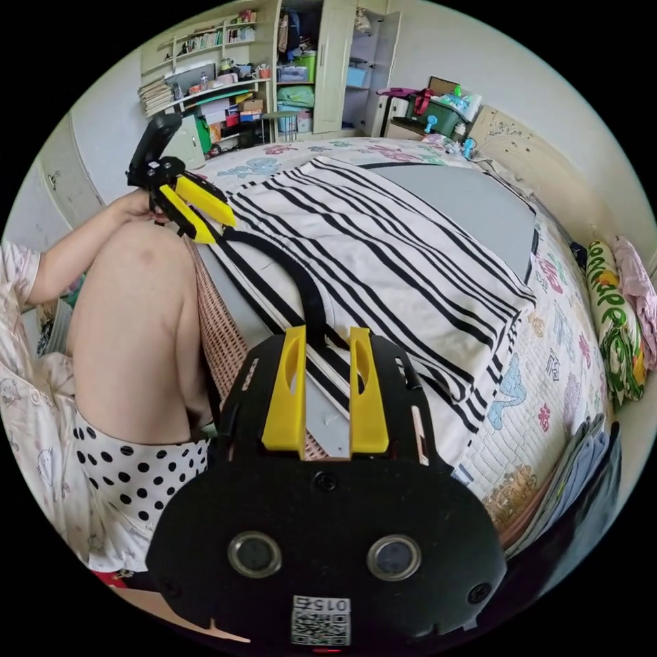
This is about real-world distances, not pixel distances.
| the spot at (482, 276) to the spot at (367, 302) dist | 0.211 meters |
| the spot at (471, 405) camera distance | 0.165 meters |
| the spot at (380, 166) rearward offset from the spot at (462, 320) | 0.199 meters |
